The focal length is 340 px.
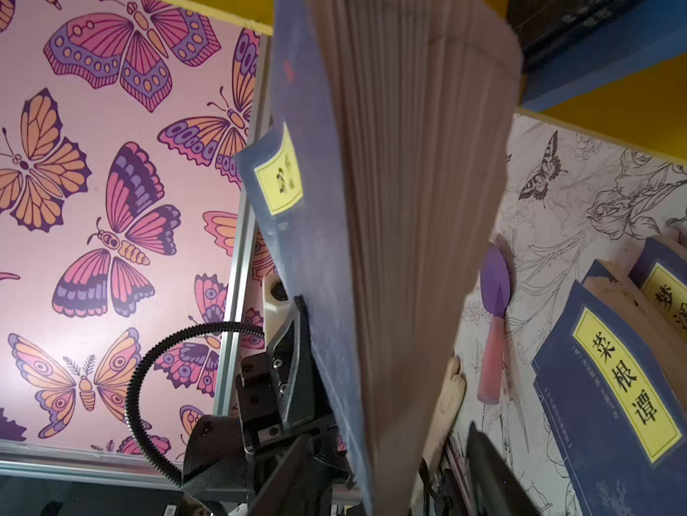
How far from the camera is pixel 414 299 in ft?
0.271

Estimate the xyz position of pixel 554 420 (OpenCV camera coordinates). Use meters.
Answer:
(0.186, 0.133, 0.277)

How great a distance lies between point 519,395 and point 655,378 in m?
0.209

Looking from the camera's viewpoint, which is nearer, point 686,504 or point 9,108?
point 686,504

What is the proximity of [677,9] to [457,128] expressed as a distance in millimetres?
102

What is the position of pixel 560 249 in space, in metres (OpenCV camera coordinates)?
(0.236, -0.009, 0.342)

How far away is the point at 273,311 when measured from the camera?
318 millimetres

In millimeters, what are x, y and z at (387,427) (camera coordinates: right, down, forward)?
(11, 39, 84)

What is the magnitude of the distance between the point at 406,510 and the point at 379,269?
60 millimetres

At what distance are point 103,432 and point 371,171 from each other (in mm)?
890

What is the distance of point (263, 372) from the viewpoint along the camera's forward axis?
0.271 meters

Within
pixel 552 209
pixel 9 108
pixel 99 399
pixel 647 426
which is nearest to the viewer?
pixel 647 426

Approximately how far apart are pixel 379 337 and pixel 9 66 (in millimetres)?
772

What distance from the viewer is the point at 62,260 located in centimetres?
66.5

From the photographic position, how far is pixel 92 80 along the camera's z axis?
0.589 meters

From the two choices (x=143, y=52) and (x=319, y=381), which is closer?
(x=319, y=381)

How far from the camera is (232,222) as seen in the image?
0.635m

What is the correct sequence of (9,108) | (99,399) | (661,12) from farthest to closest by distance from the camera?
1. (99,399)
2. (9,108)
3. (661,12)

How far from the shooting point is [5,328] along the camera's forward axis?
0.700 metres

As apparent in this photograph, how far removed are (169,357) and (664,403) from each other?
2.438 feet

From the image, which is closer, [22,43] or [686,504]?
[686,504]

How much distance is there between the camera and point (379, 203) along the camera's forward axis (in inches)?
3.04

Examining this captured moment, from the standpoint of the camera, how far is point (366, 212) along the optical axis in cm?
7.7
